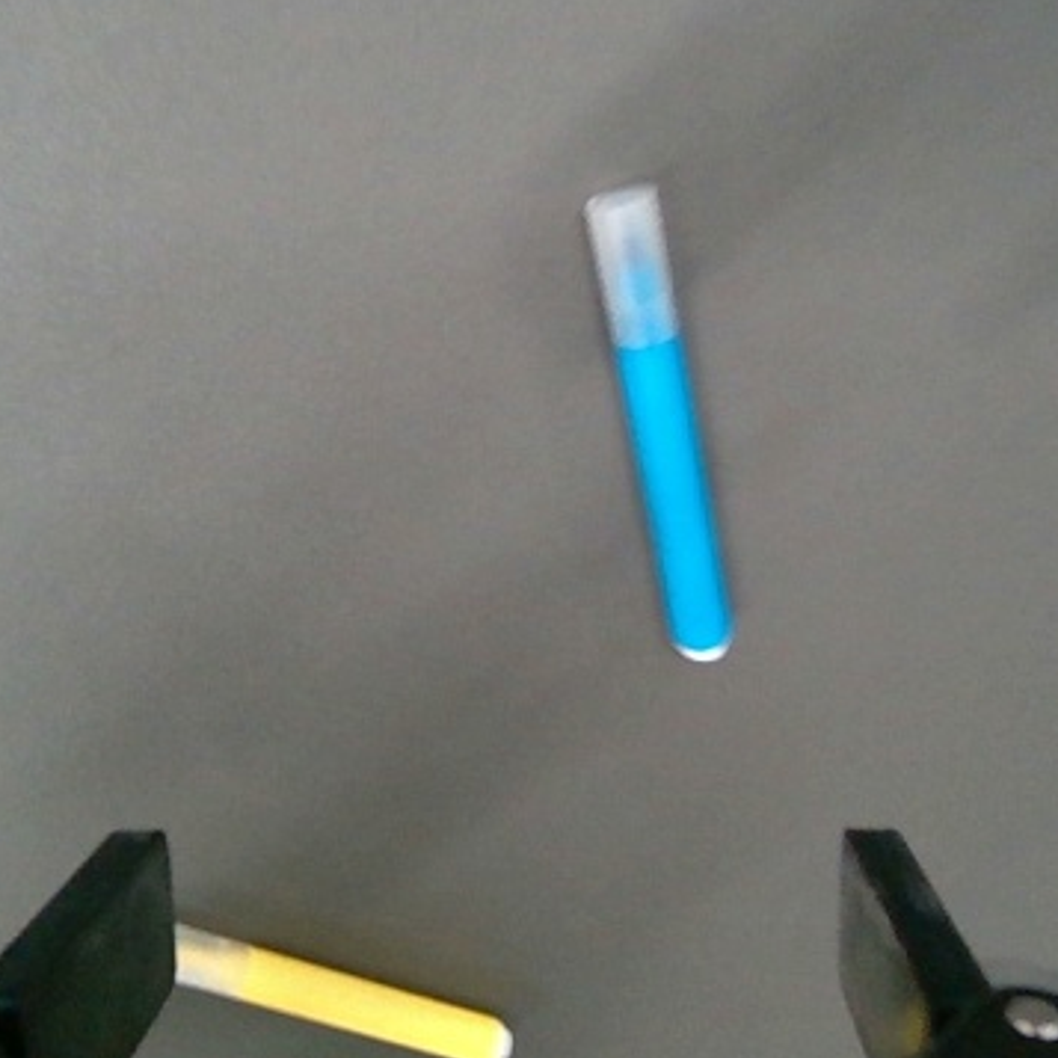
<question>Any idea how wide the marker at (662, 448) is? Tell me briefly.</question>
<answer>The estimated width of the marker at (662, 448) is 1.8cm.</answer>
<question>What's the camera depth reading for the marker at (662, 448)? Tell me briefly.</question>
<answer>The camera is separated from the marker at (662, 448) by 29.1cm.</answer>
